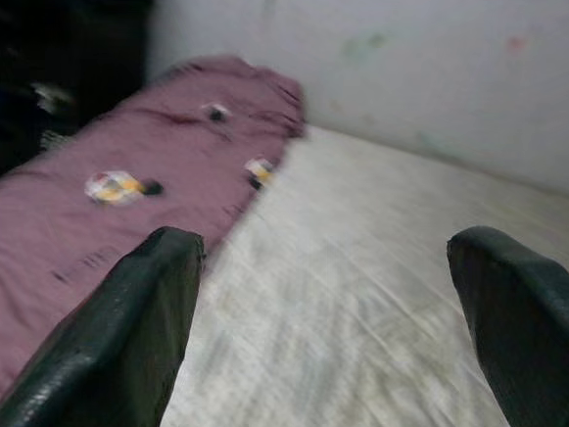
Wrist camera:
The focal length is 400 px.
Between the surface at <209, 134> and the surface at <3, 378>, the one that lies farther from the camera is the surface at <209, 134>.
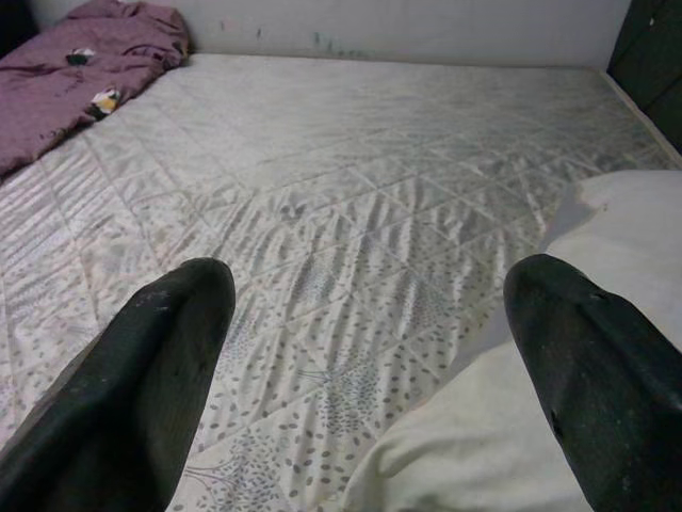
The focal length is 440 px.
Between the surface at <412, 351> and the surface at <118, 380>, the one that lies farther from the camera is the surface at <412, 351>.
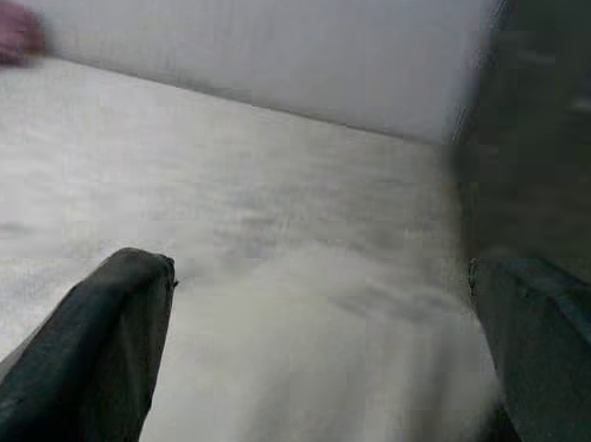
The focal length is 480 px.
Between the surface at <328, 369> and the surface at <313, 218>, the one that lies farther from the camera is the surface at <313, 218>.
